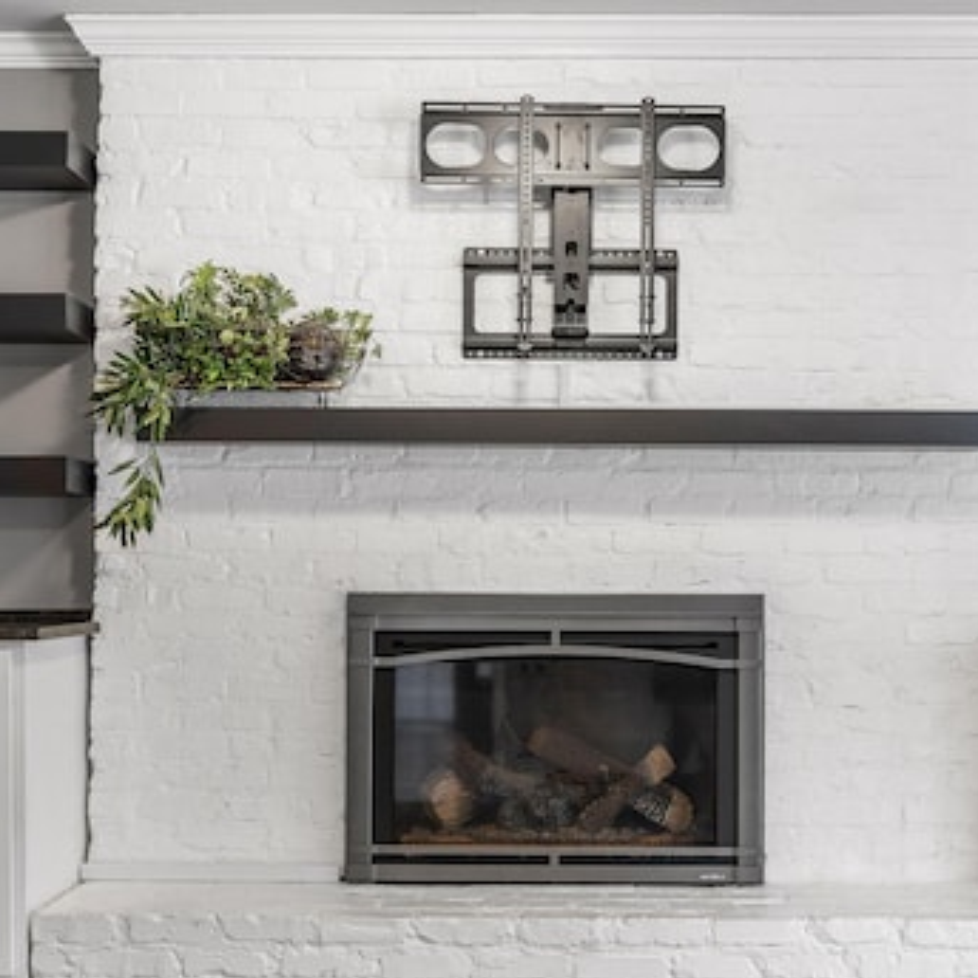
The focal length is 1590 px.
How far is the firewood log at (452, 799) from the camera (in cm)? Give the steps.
Edges: (449, 768), (449, 831)
Physical size ≈ 15.6 cm
Apparent size = 831 - 768 = 63 px
Distance = focal length · physical size / apparent size = 1590 · 15.6 / 63 = 393.7 cm
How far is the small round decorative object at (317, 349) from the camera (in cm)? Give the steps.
Edges: (317, 323), (317, 384)
Physical size ≈ 14.4 cm
Apparent size = 384 - 323 = 61 px
Distance = focal length · physical size / apparent size = 1590 · 14.4 / 61 = 375.3 cm
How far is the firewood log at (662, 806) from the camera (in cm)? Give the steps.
Edges: (637, 793), (692, 827)
Physical size ≈ 15.9 cm
Apparent size = √((692 - 637)² + (827 - 793)²) = 65 px
Distance = focal length · physical size / apparent size = 1590 · 15.9 / 65 = 388.9 cm
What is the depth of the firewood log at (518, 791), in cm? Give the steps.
Edges: (450, 780), (586, 788)
Physical size ≈ 33.4 cm
Apparent size = √((586 - 450)² + (788 - 780)²) = 136 px
Distance = focal length · physical size / apparent size = 1590 · 33.4 / 136 = 390.5 cm
